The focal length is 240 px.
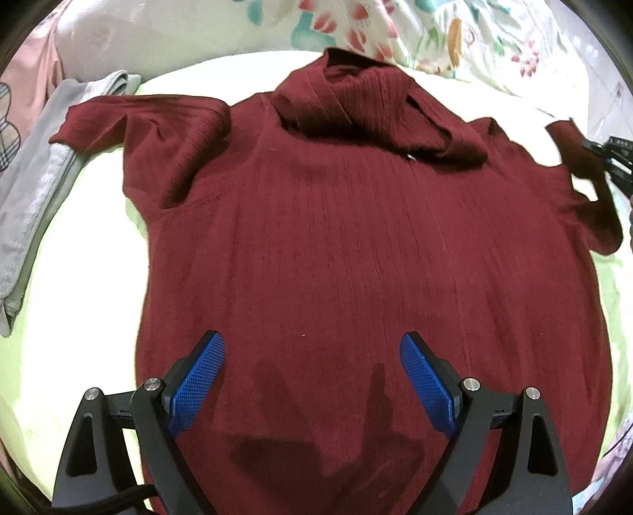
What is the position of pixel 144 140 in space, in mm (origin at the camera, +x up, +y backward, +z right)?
(148, -210, -197)

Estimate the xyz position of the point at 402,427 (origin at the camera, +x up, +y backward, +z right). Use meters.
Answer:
(-0.099, -0.121, 0.056)

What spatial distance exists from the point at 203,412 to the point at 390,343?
12.4 centimetres

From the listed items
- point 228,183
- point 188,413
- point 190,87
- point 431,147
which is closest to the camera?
point 188,413

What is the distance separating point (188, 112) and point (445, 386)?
0.988 feet

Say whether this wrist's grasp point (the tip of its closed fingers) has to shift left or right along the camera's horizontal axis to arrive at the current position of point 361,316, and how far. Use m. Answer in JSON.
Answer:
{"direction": "right", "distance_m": 0.032}

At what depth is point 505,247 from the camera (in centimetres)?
18.1

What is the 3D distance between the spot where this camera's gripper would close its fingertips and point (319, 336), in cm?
1.7

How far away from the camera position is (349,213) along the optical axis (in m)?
0.19

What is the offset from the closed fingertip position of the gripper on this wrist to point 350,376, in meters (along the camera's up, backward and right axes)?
(-0.031, -0.005, 0.023)

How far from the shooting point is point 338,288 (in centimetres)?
16.0

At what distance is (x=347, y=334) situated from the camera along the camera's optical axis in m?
0.15

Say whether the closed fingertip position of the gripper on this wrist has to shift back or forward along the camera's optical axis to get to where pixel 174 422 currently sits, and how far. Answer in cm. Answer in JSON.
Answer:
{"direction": "back", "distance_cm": 7.3}

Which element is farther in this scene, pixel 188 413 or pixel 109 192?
pixel 109 192

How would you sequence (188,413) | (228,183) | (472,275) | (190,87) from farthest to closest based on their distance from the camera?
(190,87), (228,183), (472,275), (188,413)

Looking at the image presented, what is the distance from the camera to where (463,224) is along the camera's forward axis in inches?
7.59

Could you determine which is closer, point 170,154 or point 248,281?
point 248,281

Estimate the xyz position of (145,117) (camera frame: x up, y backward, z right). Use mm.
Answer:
(191, -217, -214)

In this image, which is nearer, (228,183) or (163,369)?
(163,369)

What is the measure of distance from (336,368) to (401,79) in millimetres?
288

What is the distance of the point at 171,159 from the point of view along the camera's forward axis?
199mm

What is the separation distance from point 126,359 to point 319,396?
14.4 centimetres

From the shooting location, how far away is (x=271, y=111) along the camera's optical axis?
0.727 ft

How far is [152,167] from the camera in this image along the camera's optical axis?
19.4 cm

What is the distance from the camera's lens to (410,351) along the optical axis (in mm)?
99

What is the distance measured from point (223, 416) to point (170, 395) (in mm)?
72

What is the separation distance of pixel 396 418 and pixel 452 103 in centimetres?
43.2
